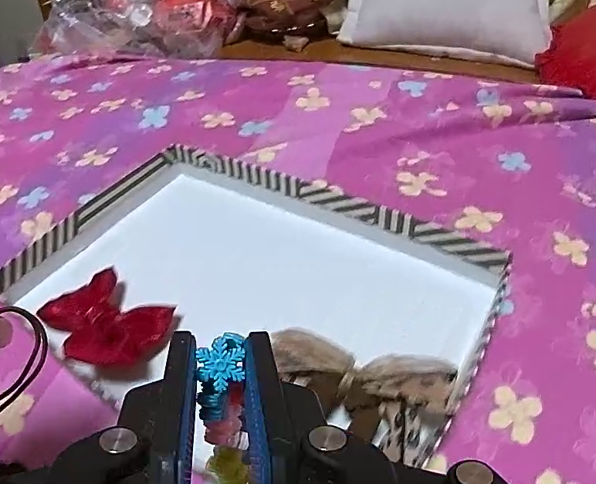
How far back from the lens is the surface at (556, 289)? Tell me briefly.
Along the camera's viewing axis, the surface at (556, 289) is 13.2 in out.
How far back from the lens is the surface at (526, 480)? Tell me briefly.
Along the camera's viewing axis, the surface at (526, 480) is 9.0 in out.
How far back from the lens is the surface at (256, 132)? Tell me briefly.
Along the camera's viewing axis, the surface at (256, 132) is 21.2 in out.
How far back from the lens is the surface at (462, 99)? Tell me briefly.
Along the camera's viewing axis, the surface at (462, 99) is 22.0 in out.
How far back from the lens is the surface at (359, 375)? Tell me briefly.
Along the camera's viewing axis, the surface at (359, 375) is 10.0 in out.
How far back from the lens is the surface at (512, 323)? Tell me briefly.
Along the camera's viewing axis, the surface at (512, 323) is 12.4 in out.
